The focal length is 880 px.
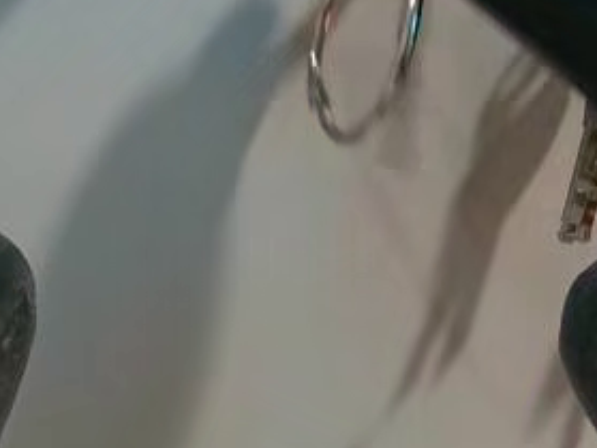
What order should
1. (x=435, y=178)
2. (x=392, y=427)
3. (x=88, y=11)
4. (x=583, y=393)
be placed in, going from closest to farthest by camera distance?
(x=583, y=393), (x=88, y=11), (x=435, y=178), (x=392, y=427)

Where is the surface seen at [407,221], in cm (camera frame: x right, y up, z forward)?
(2.9, 0.0, 22.8)

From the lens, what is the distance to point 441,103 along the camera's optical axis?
219mm

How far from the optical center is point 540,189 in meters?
0.244

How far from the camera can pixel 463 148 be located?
228 mm

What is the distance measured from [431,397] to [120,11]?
146mm

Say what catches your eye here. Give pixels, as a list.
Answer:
- metal key ring (366,35)

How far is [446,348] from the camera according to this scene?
252mm

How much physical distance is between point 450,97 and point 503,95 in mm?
16

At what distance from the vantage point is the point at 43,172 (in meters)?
0.181

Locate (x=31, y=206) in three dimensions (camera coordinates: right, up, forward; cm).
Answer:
(-5.7, 0.4, 18.3)

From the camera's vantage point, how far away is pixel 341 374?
0.784 ft

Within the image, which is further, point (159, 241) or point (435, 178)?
point (435, 178)

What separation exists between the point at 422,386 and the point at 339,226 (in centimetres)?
6.3

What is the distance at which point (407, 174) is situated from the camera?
0.223m

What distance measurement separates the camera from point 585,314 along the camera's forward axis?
100mm

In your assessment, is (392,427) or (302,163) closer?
(302,163)

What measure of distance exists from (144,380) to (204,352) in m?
0.016
